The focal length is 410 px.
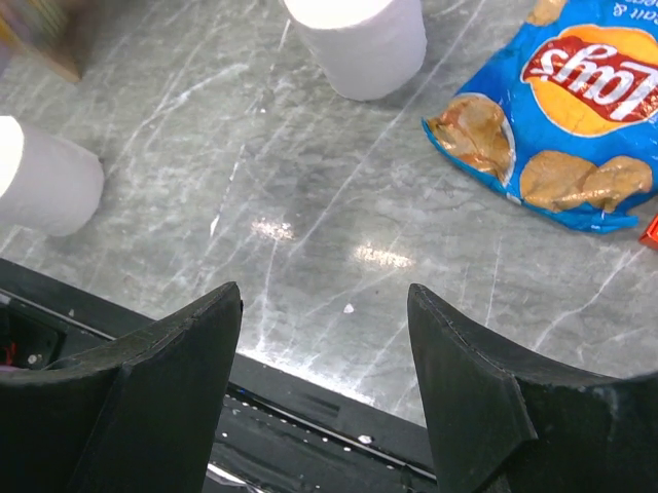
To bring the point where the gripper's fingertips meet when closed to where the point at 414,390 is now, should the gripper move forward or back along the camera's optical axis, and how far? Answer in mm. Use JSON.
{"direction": "forward", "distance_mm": 181}

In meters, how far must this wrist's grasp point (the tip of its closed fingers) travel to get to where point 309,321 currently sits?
0.232

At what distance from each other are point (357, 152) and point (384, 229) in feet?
0.282

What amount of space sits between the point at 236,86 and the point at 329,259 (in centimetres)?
24.7

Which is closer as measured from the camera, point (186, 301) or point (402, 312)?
point (402, 312)

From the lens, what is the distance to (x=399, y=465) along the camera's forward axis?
0.324m

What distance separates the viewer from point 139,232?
47.0 cm

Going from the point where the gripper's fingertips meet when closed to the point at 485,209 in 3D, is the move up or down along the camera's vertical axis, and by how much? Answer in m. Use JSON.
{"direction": "up", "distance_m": 0.049}

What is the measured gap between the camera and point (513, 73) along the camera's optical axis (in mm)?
336

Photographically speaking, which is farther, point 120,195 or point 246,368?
point 120,195

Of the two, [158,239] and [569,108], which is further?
[158,239]

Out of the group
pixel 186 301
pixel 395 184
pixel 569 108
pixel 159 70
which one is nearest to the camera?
pixel 569 108

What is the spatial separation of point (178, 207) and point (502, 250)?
1.131ft

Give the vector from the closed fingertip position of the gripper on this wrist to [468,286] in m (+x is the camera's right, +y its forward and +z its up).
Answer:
(0.115, 0.187, -0.016)

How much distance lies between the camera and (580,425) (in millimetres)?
48

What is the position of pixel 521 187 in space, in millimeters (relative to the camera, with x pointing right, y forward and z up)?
(149, 323, 46)

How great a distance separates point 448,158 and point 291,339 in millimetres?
221

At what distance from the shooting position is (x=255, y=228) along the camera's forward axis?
0.419 meters

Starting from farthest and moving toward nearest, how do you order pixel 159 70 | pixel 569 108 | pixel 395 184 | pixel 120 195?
pixel 159 70 > pixel 120 195 > pixel 395 184 > pixel 569 108

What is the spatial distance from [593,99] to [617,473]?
353mm

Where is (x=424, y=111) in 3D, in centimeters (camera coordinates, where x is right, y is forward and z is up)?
(8.4, 38.9, 12.9)

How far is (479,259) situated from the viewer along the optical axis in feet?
1.110

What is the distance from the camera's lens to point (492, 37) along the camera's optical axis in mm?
384

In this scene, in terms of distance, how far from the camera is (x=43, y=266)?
511 mm

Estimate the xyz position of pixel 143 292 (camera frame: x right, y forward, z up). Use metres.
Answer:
(-0.216, 0.447, -0.053)

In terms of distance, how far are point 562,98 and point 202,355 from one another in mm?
339

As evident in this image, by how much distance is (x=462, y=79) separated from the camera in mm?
384
